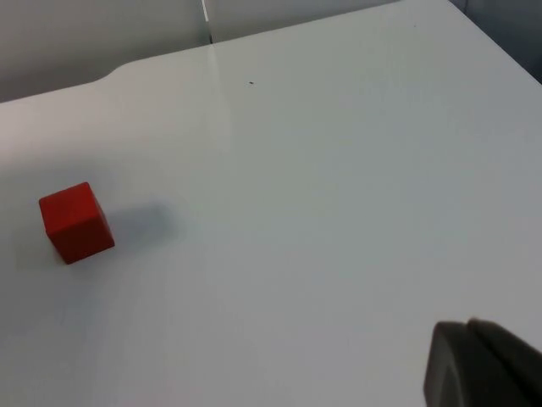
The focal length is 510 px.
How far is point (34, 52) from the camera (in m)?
0.727
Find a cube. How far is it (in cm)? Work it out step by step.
Pixel: (77, 222)
Edge pixels: (61, 190), (88, 256)
Apparent size = √((88 - 61)² + (256 - 190)²) = 71 px
Actual size ≈ 6.9 cm
Distance = focal length · actual size / apparent size = 510 · 6.9 / 71 = 49.6 cm
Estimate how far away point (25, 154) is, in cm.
62.6
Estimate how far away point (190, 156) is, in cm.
60.0
